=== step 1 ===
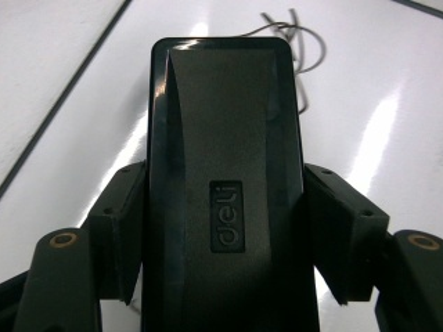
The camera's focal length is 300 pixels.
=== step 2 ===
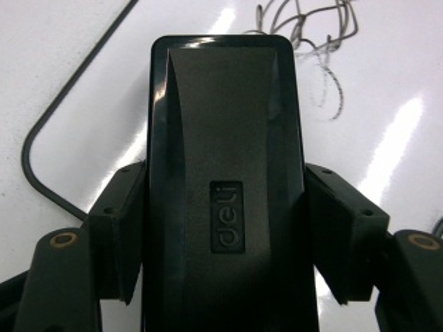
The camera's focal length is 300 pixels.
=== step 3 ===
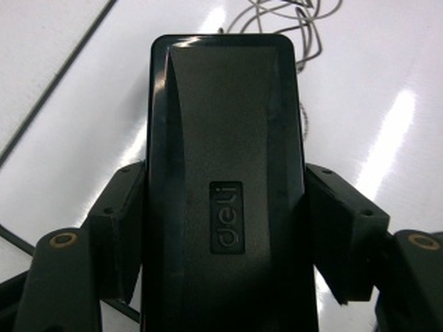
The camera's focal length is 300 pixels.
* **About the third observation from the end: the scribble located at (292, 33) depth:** 14 cm.
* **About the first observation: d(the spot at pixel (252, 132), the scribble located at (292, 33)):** 8 cm.
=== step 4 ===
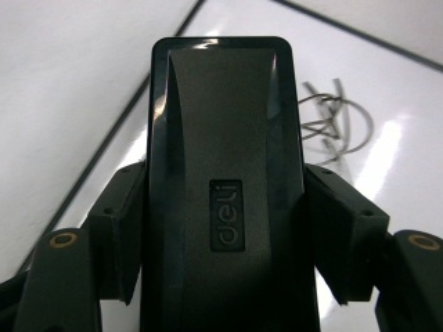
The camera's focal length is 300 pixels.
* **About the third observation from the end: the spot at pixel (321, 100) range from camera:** 13 cm.
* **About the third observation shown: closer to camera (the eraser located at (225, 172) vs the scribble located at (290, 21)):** The eraser.
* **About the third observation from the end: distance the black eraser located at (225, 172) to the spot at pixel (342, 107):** 8 cm.
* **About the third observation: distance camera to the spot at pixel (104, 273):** 6 cm.
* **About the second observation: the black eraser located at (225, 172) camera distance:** 8 cm.
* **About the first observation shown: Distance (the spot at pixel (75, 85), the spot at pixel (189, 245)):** 10 cm.
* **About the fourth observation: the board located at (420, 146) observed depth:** 13 cm.
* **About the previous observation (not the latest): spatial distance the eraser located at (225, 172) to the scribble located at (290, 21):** 10 cm.
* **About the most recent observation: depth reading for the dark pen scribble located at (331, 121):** 13 cm.
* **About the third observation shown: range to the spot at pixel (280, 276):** 8 cm.
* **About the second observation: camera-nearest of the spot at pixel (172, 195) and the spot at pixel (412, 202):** The spot at pixel (172, 195).
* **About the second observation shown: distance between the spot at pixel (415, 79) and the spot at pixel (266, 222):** 11 cm.
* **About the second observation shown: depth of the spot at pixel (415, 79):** 14 cm.
